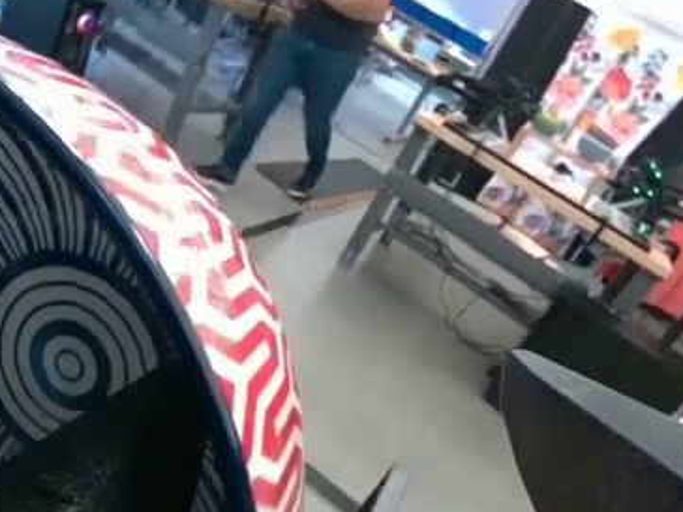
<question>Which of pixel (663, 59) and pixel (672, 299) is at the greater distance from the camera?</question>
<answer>pixel (663, 59)</answer>
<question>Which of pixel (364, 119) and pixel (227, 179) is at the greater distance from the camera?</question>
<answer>pixel (364, 119)</answer>
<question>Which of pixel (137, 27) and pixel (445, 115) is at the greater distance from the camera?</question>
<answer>pixel (137, 27)</answer>
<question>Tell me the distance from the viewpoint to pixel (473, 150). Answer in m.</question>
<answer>2.8</answer>
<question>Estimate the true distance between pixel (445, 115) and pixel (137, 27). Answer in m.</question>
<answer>2.1</answer>
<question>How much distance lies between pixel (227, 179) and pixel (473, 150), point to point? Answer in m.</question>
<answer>1.4</answer>
